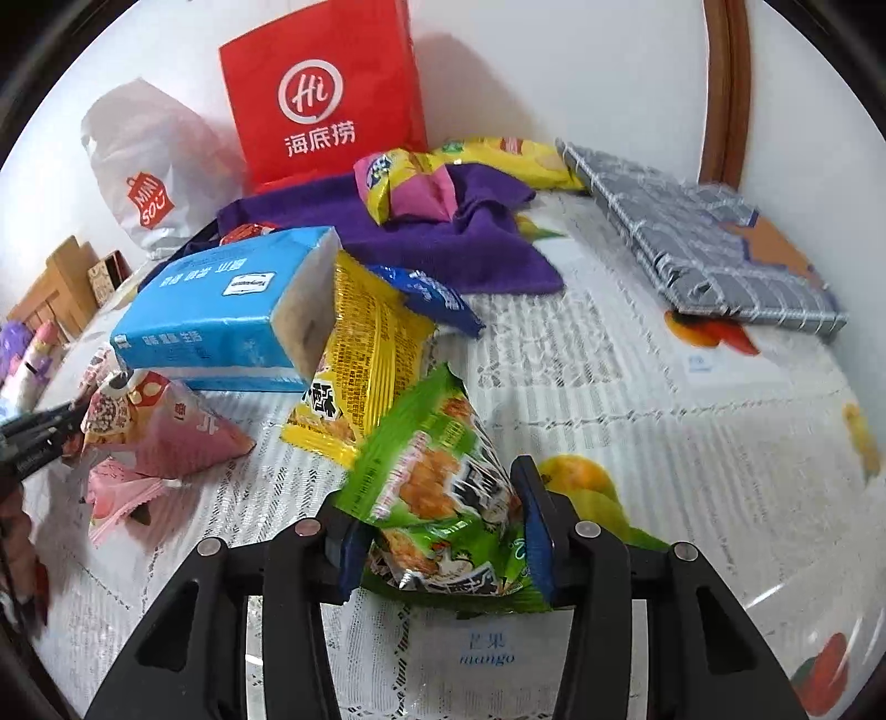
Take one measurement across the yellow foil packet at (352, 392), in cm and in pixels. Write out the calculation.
Actual span ≈ 7.8 cm
Opposite edges: (331, 459), (388, 284)
Span in the image = √((388 − 331)² + (459 − 284)²) = 184 px
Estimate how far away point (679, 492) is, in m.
0.113
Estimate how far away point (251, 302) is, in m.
0.130
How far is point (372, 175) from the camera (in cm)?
26.2
